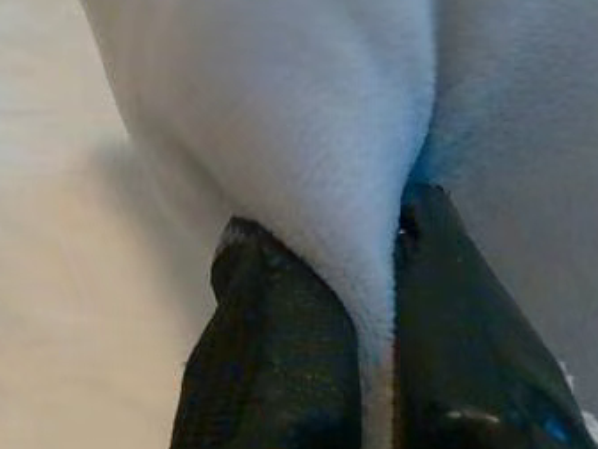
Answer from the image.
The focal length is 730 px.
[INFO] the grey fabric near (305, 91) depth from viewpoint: 8.0 centimetres
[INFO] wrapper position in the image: not found
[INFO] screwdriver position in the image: screwdriver not found
